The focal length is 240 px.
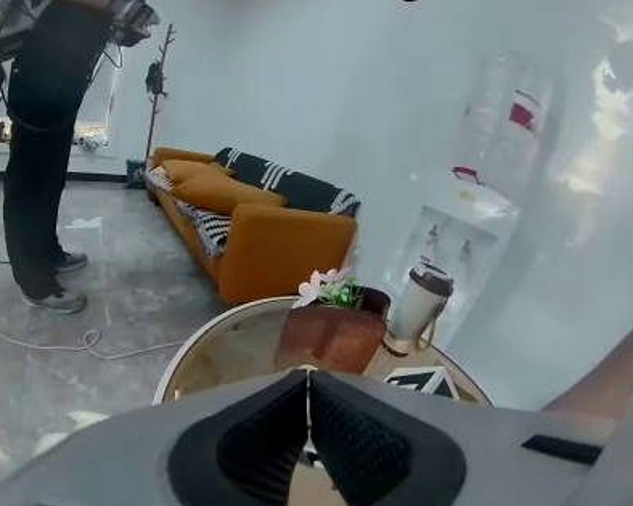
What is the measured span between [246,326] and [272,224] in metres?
0.478

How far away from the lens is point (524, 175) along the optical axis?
0.626m

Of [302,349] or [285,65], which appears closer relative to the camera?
[302,349]

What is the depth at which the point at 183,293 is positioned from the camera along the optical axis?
3.522 feet

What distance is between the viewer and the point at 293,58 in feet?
4.891

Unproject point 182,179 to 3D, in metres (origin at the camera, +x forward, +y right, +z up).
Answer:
(1.237, -0.766, 0.426)

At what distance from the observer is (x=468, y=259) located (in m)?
0.638

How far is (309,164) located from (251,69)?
1292mm

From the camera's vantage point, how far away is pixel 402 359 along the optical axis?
0.450 metres

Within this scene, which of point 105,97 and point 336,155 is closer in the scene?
point 336,155

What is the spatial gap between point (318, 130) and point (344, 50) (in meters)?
0.533

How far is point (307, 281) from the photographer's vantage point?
1148mm

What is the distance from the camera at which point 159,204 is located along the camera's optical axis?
6.596ft

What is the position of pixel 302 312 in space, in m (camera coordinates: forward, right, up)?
(0.376, -0.021, -0.095)

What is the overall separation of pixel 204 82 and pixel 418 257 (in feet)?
9.810

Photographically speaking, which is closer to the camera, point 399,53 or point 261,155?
point 399,53

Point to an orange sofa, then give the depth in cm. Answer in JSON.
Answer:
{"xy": [264, 240], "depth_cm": 85.6}

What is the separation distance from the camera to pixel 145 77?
1.887 meters
